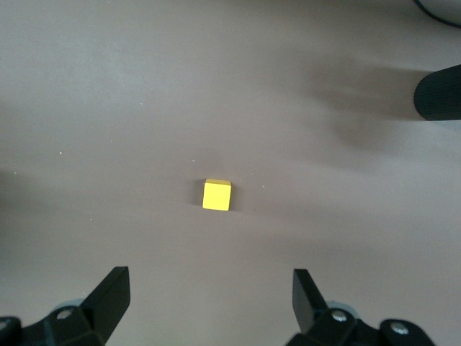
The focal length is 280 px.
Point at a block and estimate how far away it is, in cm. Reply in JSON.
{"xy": [216, 196], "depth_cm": 52.7}
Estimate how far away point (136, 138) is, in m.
0.56
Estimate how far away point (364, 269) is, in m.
0.61
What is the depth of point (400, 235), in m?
0.60
